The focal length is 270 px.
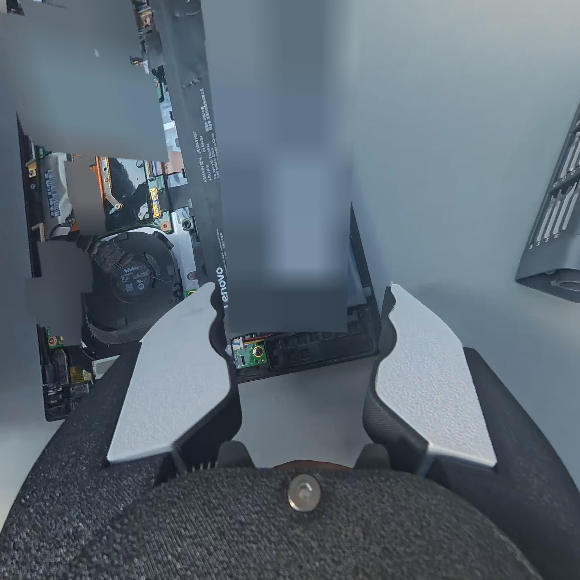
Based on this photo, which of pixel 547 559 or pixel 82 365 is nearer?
pixel 547 559

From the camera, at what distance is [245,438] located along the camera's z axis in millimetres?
165

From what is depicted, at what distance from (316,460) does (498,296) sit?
0.141 metres

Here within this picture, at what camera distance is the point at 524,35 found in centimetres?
16.7

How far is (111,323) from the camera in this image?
0.178m

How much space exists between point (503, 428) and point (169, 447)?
0.251ft

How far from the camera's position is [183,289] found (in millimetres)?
176

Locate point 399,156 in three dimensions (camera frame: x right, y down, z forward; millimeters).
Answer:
(68, -83, 172)

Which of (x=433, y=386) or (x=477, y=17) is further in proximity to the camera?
(x=477, y=17)

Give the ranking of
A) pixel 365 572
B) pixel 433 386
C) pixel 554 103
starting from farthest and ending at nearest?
pixel 554 103
pixel 433 386
pixel 365 572

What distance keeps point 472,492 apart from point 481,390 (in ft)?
0.094

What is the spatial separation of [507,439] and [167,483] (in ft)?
0.238

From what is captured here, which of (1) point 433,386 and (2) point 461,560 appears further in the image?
(1) point 433,386

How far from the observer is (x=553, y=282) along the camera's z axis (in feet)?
0.451

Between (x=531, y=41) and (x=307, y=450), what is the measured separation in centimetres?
28.1

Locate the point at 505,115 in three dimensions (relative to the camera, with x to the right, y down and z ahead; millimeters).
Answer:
(130, -104, 163)

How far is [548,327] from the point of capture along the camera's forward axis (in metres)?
0.143

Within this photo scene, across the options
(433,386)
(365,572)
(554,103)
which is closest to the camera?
(365,572)

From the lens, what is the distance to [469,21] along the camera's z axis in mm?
175

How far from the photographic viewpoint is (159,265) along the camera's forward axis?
0.177 metres

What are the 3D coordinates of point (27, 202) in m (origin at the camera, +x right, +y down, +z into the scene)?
(-0.183, -0.060, 0.205)

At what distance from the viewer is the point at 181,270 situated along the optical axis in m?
0.178

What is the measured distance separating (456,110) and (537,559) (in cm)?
21.0
